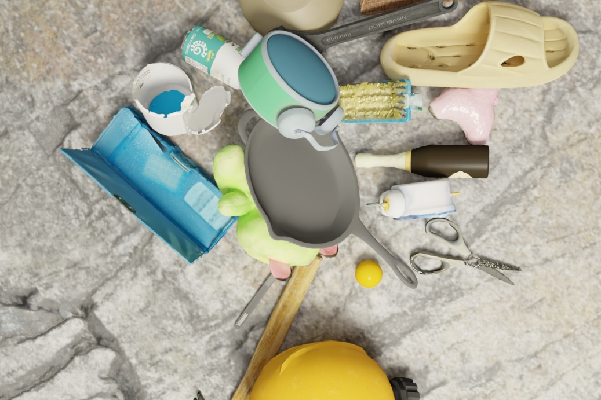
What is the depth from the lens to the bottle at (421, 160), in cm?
74.4
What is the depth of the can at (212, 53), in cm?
73.8
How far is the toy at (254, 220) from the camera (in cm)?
73.5
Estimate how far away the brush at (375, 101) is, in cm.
73.0
